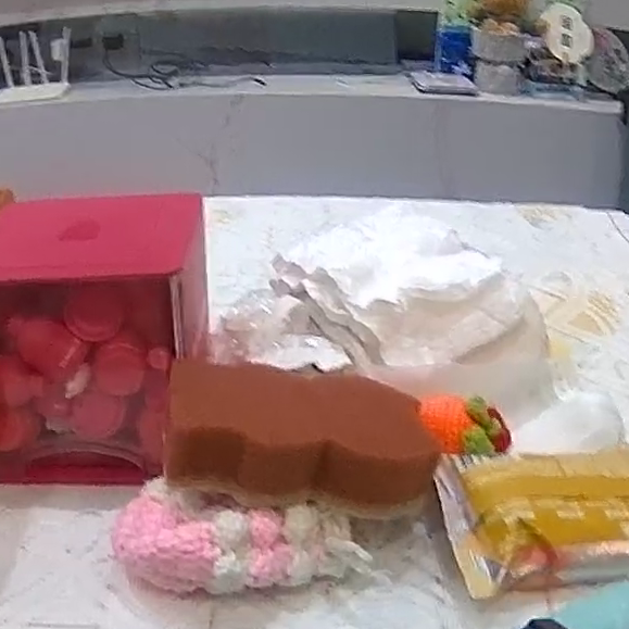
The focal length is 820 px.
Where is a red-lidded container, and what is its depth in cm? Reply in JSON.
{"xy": [72, 303], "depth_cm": 36.1}
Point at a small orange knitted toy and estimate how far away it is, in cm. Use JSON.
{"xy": [464, 426], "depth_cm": 38.2}
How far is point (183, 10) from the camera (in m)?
1.825
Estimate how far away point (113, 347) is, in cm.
37.3
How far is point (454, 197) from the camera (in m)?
1.797
